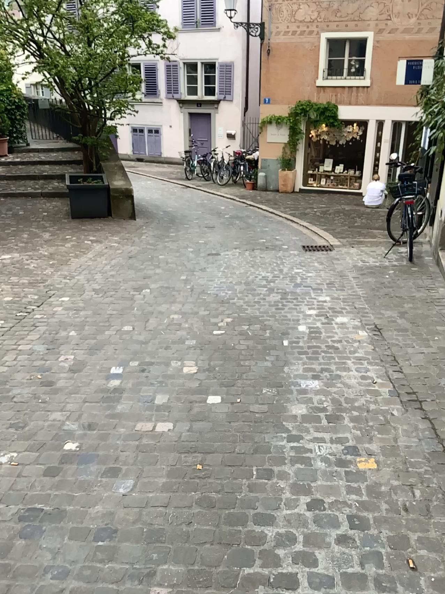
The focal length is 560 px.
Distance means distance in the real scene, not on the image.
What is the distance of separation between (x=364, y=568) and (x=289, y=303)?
10.1 feet

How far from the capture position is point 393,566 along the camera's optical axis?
6.49ft

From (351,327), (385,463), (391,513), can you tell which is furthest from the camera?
(351,327)

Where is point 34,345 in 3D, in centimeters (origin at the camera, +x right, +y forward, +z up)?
(-138, 410, -36)

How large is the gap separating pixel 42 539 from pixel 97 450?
626mm

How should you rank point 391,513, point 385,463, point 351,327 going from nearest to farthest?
1. point 391,513
2. point 385,463
3. point 351,327

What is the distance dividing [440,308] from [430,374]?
134cm

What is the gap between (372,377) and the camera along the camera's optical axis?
11.4 feet

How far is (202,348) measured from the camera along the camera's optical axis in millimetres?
3981

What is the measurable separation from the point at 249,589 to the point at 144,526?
51 cm

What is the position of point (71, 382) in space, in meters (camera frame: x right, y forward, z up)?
(-0.94, 3.49, -0.53)

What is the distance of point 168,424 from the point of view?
2.97 metres

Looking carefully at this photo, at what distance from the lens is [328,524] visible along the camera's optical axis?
219 centimetres

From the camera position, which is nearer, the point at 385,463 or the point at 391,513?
the point at 391,513

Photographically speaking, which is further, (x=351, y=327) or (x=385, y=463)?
(x=351, y=327)

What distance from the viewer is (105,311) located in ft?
15.7

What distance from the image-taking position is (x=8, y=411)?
3145 mm

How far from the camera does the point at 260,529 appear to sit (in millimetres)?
2172

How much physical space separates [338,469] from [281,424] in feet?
1.56

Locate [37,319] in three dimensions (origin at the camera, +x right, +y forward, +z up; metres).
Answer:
(-1.54, 4.65, -0.19)

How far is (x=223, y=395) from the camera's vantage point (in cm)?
328

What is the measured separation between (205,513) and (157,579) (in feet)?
1.23
